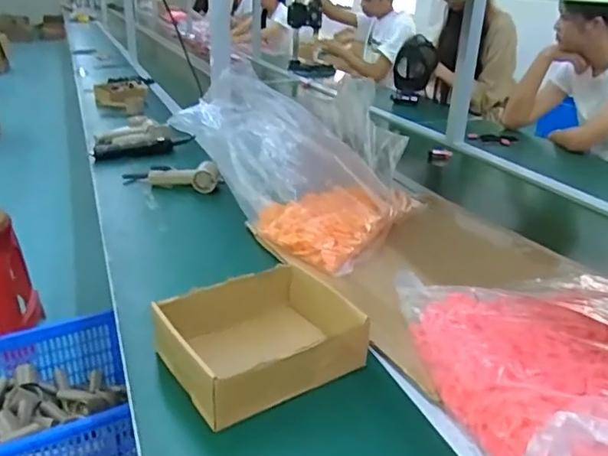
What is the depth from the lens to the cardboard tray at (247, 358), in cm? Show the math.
Edge pixels: (178, 383), (353, 304)
True size across the line of sight ≈ 23.6 cm
Size in pixels = √((353 - 178)² + (383 - 304)²) = 192 px
Focal length ≈ 550 px
Distance = focal length · true size / size in pixels = 550 · 23.6 / 192 = 67.6 cm
